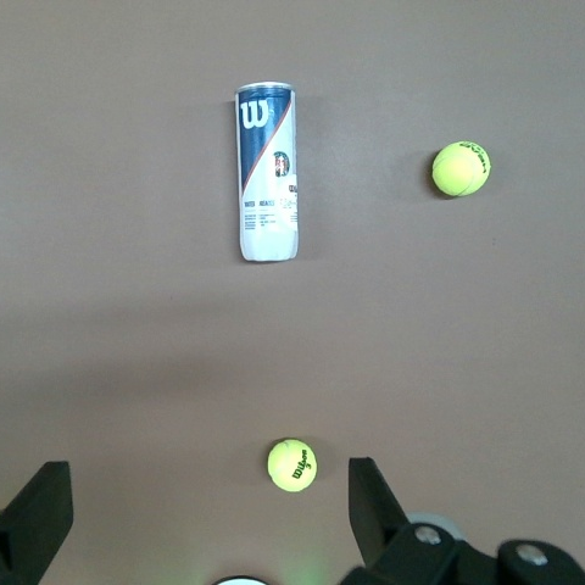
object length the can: 8.2 in
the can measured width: 2.8 in
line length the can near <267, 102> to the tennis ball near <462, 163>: 9.7 in
